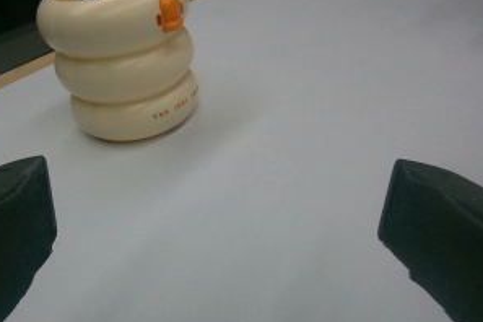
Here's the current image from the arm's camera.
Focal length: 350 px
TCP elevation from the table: 6.8 cm
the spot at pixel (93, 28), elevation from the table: 8.5 cm
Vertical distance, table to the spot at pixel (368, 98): 0.0 cm
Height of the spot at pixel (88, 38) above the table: 8.0 cm
